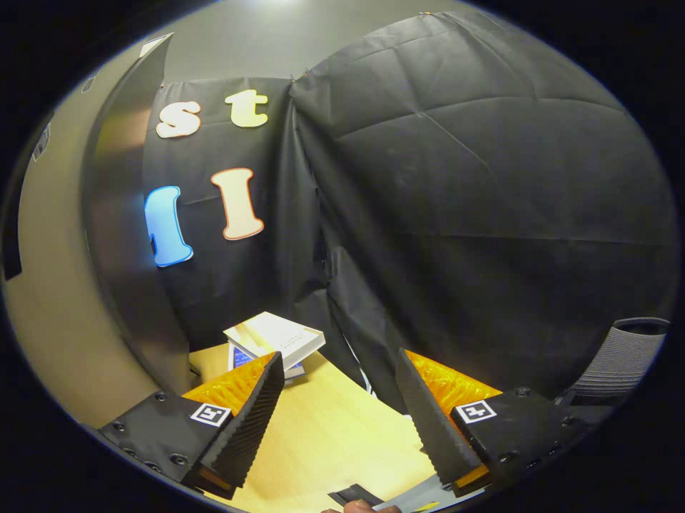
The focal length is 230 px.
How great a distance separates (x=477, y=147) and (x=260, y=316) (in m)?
0.787

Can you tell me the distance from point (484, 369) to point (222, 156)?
1.223m

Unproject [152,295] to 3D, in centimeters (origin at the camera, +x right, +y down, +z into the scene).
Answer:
(-38.4, 8.6, 32.9)

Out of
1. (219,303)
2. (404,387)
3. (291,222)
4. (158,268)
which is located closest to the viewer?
(404,387)

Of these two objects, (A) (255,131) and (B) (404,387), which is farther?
(A) (255,131)

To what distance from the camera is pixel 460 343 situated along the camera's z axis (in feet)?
1.794

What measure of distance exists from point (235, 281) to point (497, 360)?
0.931 meters

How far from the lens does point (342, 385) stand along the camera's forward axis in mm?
464

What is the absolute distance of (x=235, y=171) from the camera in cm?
74.8

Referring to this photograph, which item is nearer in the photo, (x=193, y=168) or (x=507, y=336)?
(x=507, y=336)

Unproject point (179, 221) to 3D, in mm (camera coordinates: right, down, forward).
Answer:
(-553, -138, 614)

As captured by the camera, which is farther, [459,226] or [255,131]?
[255,131]

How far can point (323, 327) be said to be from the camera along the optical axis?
3.175 feet

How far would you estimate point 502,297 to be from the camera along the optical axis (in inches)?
16.86

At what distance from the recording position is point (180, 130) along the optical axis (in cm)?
55.5

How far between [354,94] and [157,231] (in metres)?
0.795

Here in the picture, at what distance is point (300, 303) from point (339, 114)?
2.874ft

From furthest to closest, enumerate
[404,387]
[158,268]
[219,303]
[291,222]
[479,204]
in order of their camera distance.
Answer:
[291,222], [219,303], [158,268], [479,204], [404,387]

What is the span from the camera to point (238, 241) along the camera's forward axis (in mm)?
788

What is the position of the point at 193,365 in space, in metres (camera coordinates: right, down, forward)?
(-0.484, 0.399, 0.534)

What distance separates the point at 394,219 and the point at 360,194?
161mm

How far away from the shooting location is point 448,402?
0.074m

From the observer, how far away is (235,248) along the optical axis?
2.551 feet
